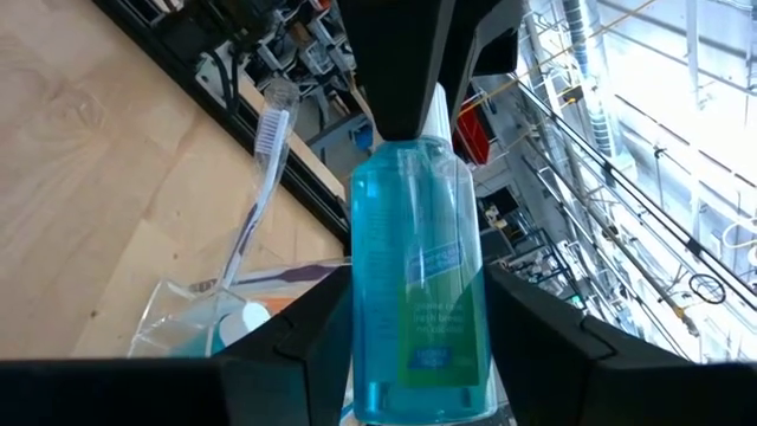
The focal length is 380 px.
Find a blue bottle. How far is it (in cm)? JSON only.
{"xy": [421, 354], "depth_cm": 8.8}
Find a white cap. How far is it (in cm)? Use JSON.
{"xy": [240, 323], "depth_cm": 21.5}
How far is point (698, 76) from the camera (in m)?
3.192
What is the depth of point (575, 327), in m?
0.068
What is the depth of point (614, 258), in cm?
475.2
